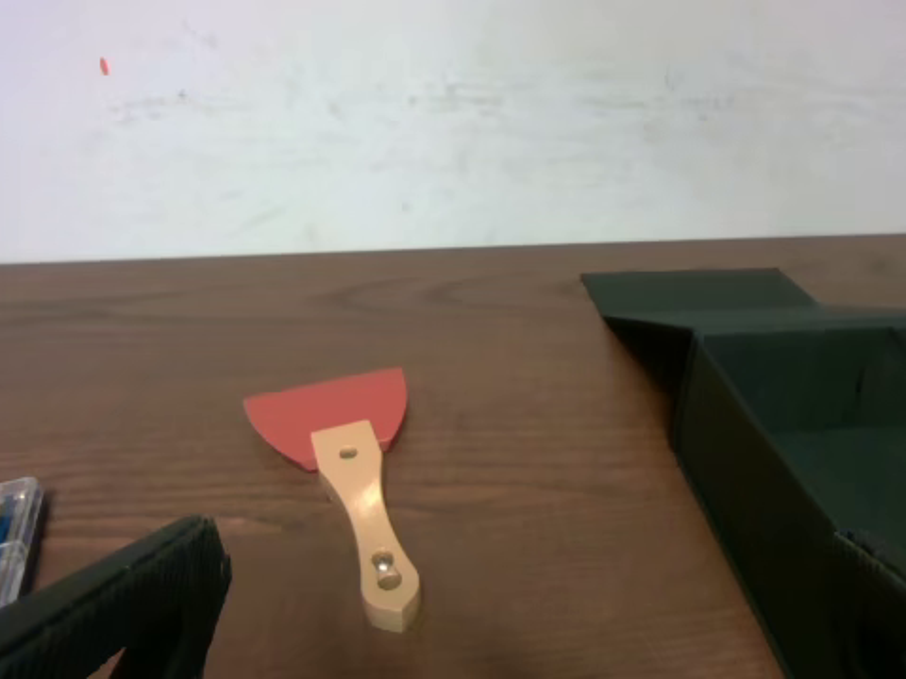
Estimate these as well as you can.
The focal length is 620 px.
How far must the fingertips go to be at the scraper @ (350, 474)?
I estimate 24.7 centimetres.

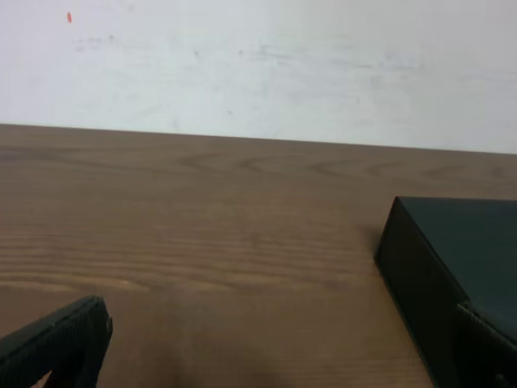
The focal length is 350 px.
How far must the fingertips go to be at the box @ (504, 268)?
I estimate 23.3 centimetres.

